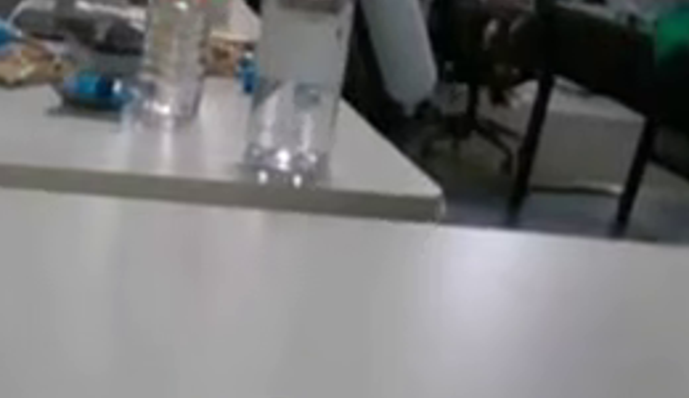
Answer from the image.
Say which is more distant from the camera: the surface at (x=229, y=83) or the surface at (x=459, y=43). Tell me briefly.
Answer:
My answer is the surface at (x=459, y=43).
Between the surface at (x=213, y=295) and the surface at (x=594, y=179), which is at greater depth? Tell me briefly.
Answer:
The more distant is the surface at (x=594, y=179).
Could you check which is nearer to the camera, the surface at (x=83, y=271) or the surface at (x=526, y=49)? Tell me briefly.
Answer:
It looks like the surface at (x=83, y=271) is nearer.
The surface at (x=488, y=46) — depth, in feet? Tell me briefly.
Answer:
Maybe 12.2ft.
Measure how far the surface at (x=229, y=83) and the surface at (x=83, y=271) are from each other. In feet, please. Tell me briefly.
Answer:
It comes to 1.8ft.
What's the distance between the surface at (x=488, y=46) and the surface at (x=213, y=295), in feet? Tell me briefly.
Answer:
Around 11.1ft.
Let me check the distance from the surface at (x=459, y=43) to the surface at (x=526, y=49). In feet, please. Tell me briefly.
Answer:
Close to 1.9ft.
